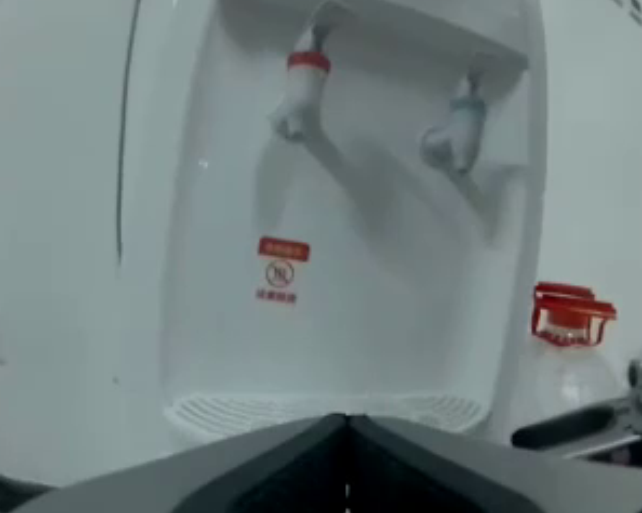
Quick one: depth of the spot at (x=526, y=455)? Answer in a sentence.
Answer:
The distance from the camera to the spot at (x=526, y=455) comes out to 2.7 inches.
How far is the dispenser @ (x=353, y=182) located from the spot at (x=52, y=351)? Tell me briefly.
Answer:
Straight-line distance, the dispenser @ (x=353, y=182) to the spot at (x=52, y=351): 20.0 inches.
Please tell me the depth of the spot at (x=582, y=228) as seen from the camera. Answer in a sentence.
Answer:
The camera is separated from the spot at (x=582, y=228) by 23.9 inches.
How far from the camera would you say the dispenser @ (x=353, y=182) is? Answer in a sentence.
Answer:
Measured from the camera, the dispenser @ (x=353, y=182) is 9.1 inches away.
Q: distance between the spot at (x=593, y=408) and the spot at (x=74, y=221)? Reply in plain English.
Answer:
Straight-line distance, the spot at (x=593, y=408) to the spot at (x=74, y=221): 25.4 inches.
Please compute the straight-line distance between the spot at (x=526, y=455) and the spot at (x=444, y=130). Reply in plain English.
Answer:
Straight-line distance, the spot at (x=526, y=455) to the spot at (x=444, y=130): 9.0 inches.
